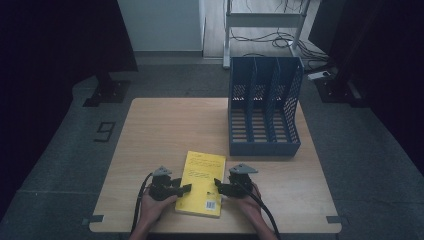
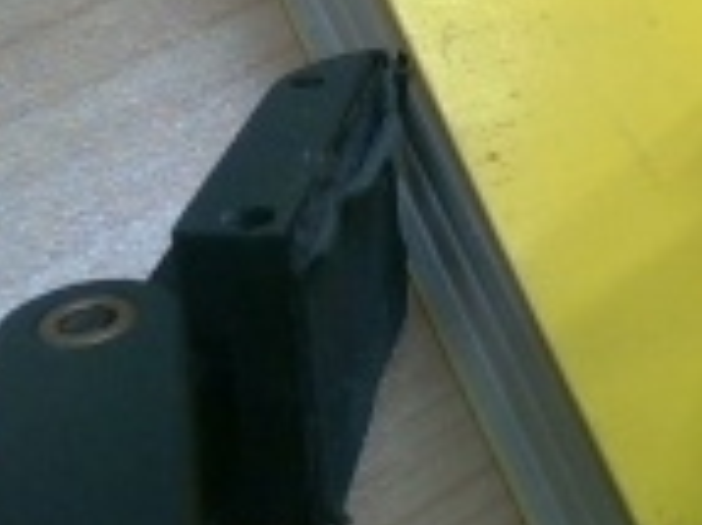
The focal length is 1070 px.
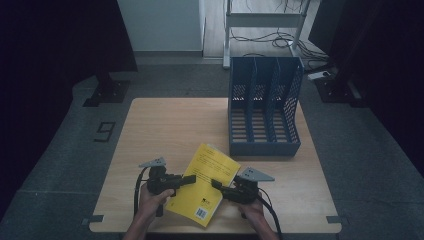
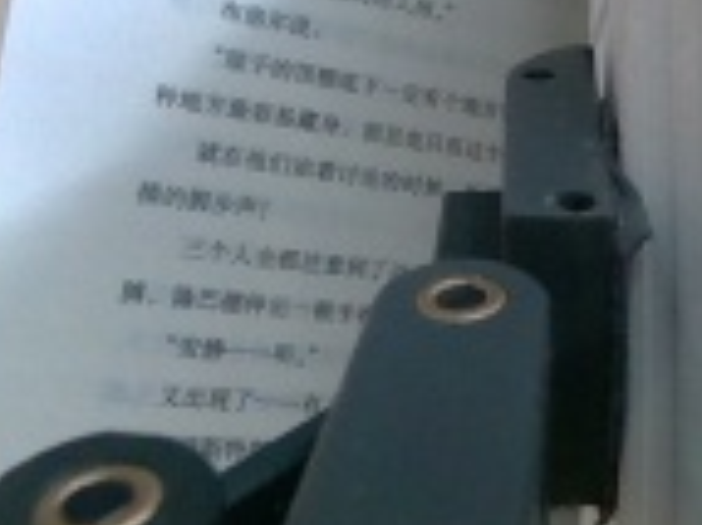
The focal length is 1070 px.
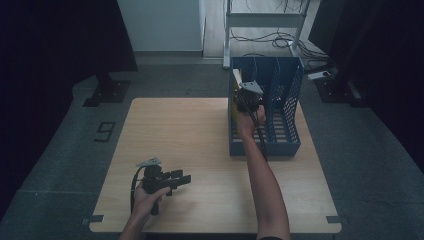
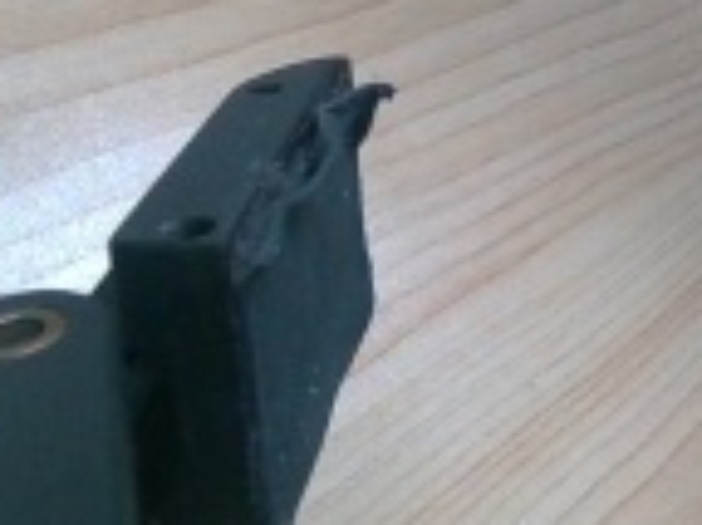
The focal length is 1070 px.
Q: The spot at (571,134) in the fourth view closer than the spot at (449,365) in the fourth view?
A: No
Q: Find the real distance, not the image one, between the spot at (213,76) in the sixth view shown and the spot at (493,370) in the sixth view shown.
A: Approx. 3.0 inches
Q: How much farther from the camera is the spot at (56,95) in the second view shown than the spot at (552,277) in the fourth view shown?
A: 1.2 inches
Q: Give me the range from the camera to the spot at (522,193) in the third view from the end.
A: Approx. 3.3 inches
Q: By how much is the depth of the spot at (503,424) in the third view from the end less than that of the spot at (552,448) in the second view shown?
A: 1.0 inches
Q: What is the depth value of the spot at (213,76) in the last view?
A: Approx. 8.0 inches
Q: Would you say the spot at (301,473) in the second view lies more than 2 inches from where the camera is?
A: Yes
